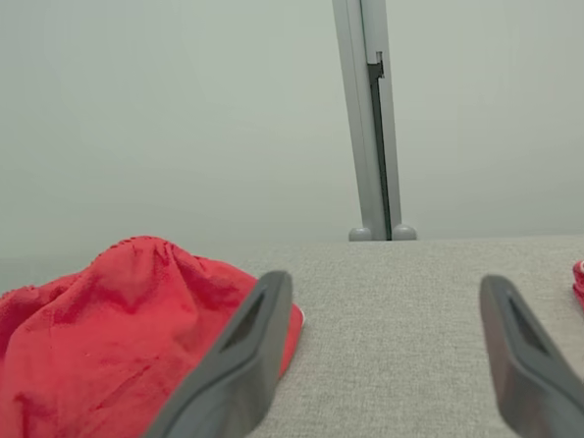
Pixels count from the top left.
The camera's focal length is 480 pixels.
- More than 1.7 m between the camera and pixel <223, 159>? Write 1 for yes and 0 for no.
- 0
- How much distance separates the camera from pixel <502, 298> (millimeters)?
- Around 89 mm
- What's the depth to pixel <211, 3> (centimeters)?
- Around 70 cm
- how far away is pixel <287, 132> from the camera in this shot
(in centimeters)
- Around 74 cm
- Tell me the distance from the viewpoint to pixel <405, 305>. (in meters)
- Around 0.34 m
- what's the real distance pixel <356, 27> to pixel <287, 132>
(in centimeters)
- Around 18 cm
